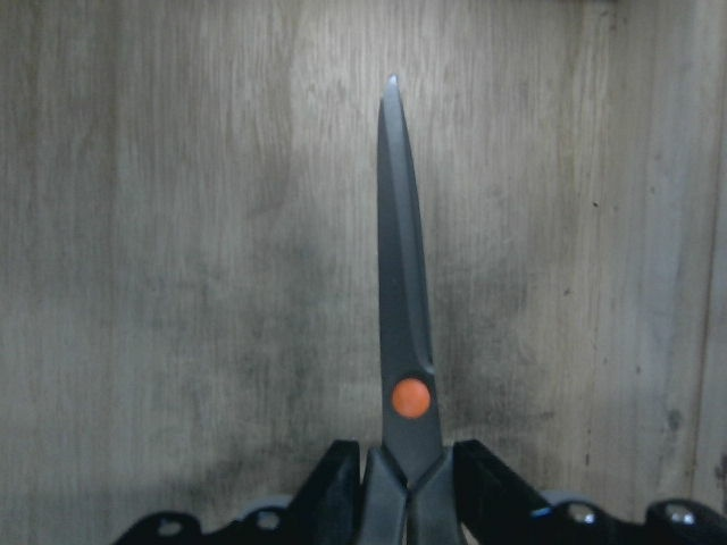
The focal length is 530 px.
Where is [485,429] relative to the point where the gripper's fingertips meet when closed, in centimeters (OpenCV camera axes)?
(2.8, -0.6, 1.6)

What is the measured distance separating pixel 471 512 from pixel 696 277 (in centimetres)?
8.4

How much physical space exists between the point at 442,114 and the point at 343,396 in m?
0.095

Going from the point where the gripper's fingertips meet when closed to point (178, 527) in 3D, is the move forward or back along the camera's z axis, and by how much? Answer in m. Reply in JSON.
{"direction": "back", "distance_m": 0.057}

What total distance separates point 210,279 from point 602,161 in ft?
0.431

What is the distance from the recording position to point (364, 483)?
14.1 centimetres

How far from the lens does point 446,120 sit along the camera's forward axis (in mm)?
165

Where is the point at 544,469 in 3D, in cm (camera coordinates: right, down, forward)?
(6.2, 6.7, 18.1)

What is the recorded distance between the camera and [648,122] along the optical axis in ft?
0.504

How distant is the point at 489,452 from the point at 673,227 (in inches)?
3.13

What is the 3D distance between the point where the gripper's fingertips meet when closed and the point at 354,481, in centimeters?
2.5

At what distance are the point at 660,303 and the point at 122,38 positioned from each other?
0.172m

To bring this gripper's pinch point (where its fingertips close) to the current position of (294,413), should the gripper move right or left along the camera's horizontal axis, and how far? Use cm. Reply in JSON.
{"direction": "left", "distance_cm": 3.5}

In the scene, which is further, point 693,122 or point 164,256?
point 164,256

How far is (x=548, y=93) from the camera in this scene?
0.550 feet

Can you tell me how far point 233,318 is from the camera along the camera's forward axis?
16.5 centimetres

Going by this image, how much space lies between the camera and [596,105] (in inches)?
6.68

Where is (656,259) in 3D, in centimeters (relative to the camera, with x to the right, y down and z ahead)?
(8.3, -0.4, 15.0)

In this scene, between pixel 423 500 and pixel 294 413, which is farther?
pixel 294 413

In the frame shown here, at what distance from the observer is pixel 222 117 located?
15.8 centimetres

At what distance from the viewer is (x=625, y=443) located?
162mm

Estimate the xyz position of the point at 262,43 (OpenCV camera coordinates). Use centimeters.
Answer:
(-3.0, -6.9, 15.7)

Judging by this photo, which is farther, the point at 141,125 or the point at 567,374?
the point at 567,374

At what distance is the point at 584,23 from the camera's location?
16.6cm
